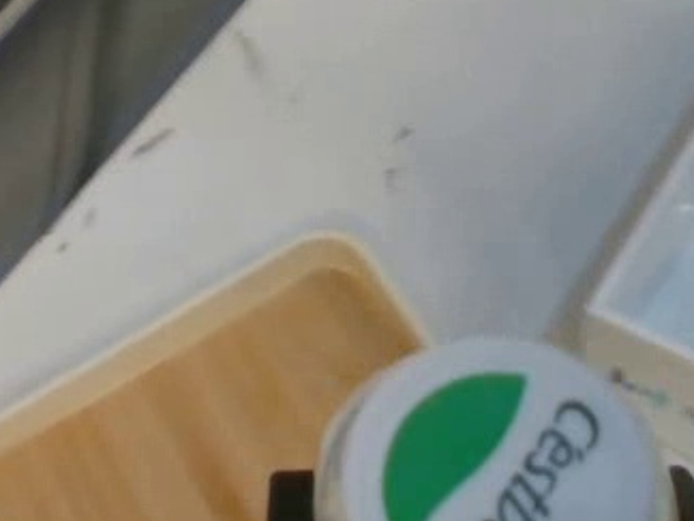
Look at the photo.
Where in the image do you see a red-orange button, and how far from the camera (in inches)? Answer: The camera can't see the red-orange button from here.
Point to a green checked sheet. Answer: This image doesn't seem to have a green checked sheet in it.
what is distance of the spot at 453,50 to the camera
(in inches) Answer: approximately 20.3 inches
